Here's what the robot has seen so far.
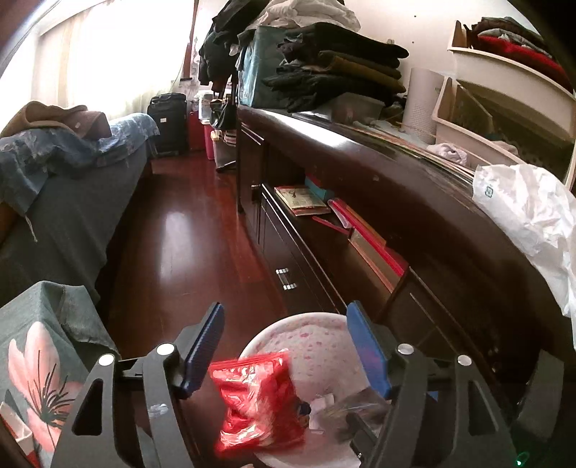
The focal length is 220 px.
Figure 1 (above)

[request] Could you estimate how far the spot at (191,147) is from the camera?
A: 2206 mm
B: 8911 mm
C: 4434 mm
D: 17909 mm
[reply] A
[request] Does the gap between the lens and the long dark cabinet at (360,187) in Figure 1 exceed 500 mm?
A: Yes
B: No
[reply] B
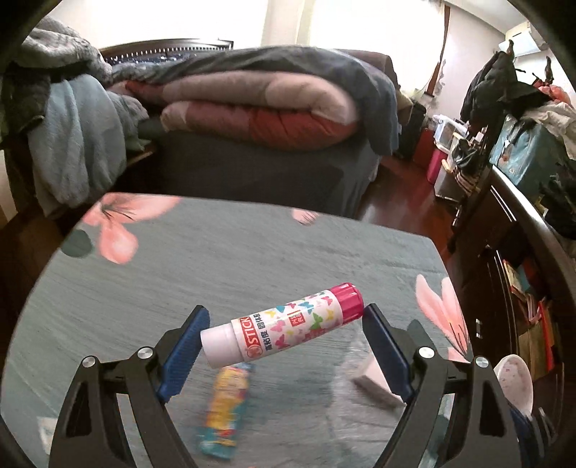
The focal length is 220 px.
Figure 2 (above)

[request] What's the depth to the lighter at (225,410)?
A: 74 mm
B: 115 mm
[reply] B
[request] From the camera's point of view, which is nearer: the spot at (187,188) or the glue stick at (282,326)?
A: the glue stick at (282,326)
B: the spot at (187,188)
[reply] A
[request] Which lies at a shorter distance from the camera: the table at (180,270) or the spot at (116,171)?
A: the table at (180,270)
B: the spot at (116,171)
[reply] A
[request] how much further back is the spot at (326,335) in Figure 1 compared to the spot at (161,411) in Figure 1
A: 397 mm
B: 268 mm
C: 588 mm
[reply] B
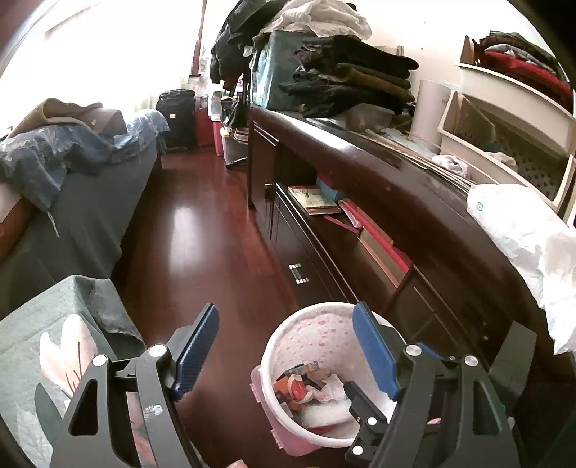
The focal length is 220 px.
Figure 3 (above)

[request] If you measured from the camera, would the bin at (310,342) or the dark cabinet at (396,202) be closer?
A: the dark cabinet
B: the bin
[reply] A
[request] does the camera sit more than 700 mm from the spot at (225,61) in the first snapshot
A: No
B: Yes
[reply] B
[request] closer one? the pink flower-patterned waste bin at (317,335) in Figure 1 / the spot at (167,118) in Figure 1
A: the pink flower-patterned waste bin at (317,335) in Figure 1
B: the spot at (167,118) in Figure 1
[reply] A
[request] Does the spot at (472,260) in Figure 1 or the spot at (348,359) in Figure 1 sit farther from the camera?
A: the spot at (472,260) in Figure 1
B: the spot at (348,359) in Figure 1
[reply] B
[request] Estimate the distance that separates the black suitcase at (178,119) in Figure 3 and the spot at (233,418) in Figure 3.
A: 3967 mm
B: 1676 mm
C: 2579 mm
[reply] C
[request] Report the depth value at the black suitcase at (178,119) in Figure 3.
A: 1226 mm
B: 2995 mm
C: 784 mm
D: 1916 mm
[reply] D
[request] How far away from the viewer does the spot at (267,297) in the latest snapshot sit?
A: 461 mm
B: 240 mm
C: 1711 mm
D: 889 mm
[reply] D
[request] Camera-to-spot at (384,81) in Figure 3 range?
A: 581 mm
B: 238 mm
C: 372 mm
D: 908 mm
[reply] C
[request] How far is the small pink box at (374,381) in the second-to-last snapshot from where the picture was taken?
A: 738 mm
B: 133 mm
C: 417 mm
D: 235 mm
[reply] B
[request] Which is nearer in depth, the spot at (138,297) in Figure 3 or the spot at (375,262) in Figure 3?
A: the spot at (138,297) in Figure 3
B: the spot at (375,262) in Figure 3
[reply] B
